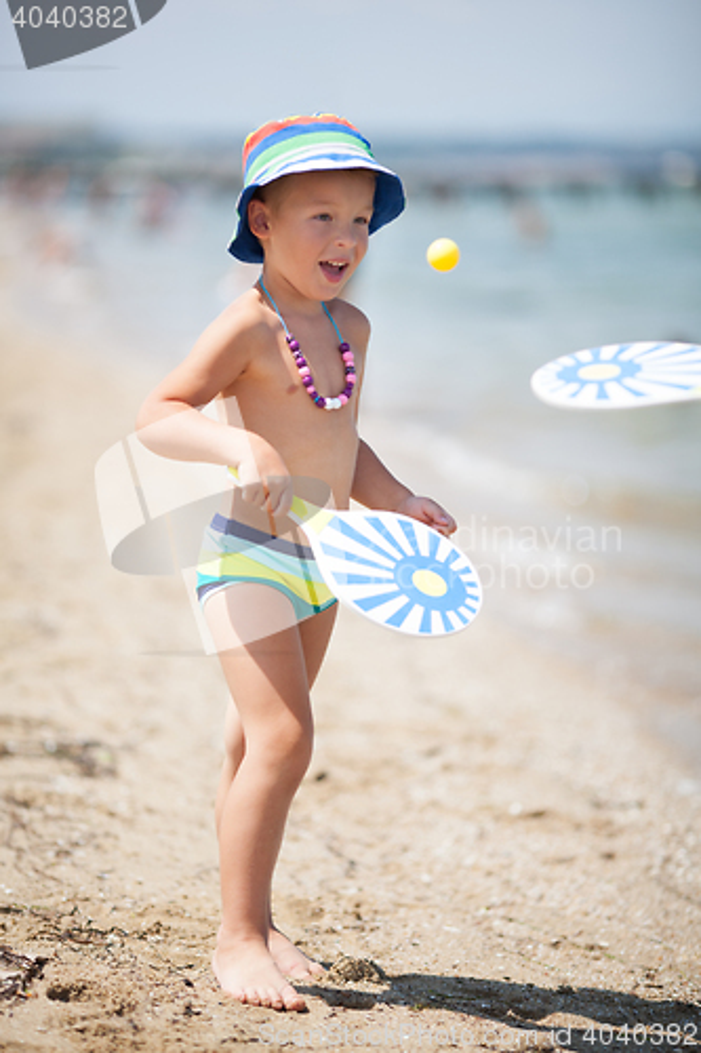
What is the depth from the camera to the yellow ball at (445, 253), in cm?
458.8
